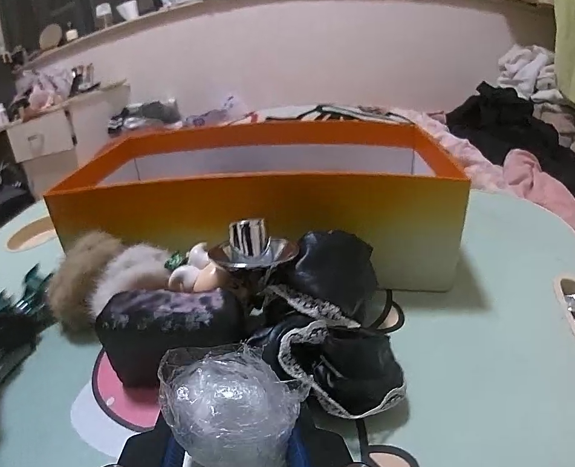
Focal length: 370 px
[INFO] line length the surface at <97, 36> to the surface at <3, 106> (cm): 65
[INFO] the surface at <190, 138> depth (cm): 30
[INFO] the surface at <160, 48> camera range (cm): 144
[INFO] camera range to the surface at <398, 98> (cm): 135
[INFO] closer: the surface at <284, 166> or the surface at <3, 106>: surface at <284, 166>
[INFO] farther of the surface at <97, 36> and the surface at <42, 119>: surface at <97, 36>
